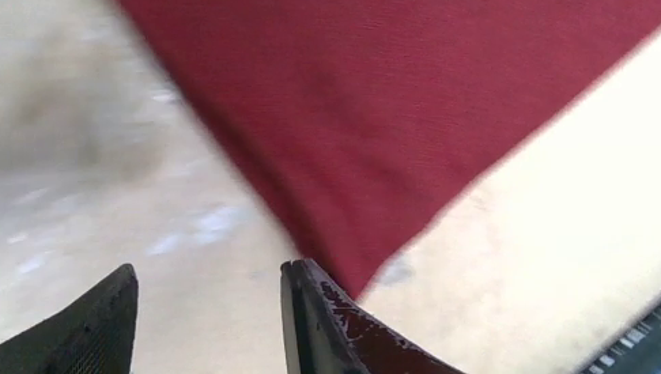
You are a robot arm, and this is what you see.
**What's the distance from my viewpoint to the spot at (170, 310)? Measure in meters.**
approx. 0.200 m

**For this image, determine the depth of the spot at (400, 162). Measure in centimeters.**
approx. 22.4 cm

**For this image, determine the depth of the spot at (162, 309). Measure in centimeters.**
approx. 19.8 cm

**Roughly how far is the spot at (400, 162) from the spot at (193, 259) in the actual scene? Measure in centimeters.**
approx. 8.4 cm

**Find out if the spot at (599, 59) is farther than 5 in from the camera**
yep

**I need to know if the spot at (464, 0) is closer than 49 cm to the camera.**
yep

